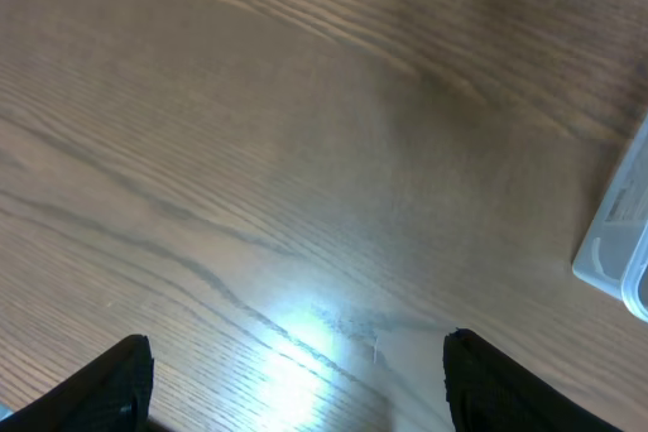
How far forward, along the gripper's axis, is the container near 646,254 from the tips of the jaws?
12.4 cm more.
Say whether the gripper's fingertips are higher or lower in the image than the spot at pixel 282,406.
The gripper's fingertips are higher in the image.
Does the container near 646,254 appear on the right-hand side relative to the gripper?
Yes.
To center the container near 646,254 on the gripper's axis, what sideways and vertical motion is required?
It's 18.9 cm right and 5.4 cm down.
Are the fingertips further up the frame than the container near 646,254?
No.
